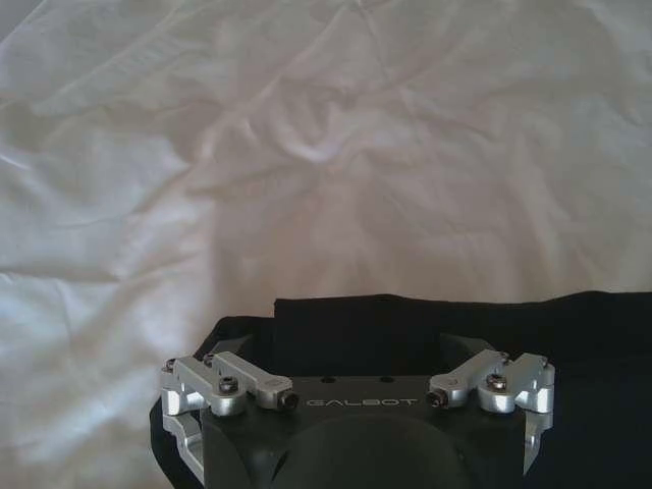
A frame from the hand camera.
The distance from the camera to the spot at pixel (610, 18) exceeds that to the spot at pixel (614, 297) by 15in.
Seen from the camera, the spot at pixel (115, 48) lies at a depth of 19in.
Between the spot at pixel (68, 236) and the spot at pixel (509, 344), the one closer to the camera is the spot at pixel (509, 344).
